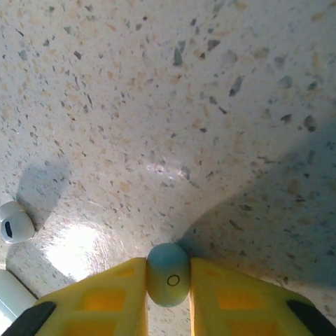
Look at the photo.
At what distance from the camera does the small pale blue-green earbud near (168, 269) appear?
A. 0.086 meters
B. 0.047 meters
A. 0.086 meters
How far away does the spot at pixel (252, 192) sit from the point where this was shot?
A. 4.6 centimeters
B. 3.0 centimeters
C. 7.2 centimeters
C. 7.2 centimeters
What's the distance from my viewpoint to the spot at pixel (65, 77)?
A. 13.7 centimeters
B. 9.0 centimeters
B. 9.0 centimeters
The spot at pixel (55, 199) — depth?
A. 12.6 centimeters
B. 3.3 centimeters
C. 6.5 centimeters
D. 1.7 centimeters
A. 12.6 centimeters
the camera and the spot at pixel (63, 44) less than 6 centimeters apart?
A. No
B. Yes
A. No
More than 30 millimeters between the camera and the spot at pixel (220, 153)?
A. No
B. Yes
B. Yes
